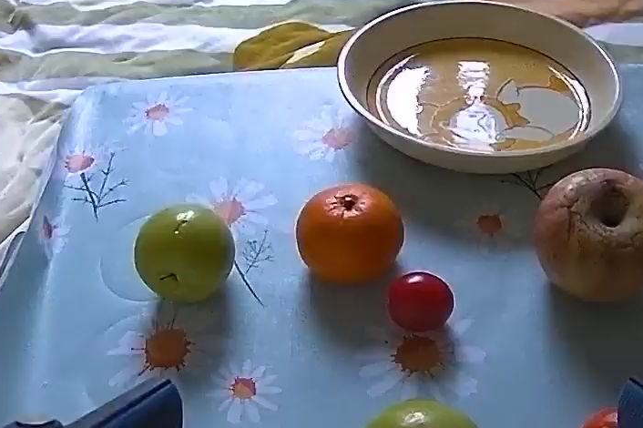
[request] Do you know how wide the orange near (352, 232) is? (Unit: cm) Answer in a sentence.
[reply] The orange near (352, 232) measures 5.7 cm across.
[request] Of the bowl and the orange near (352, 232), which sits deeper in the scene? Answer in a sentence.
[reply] Comparing the bowl with the orange near (352, 232), the object at greater depth is the bowl.
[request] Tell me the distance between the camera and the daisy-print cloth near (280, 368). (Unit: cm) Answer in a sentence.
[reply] The range from the camera to the daisy-print cloth near (280, 368) is 33.5 cm.
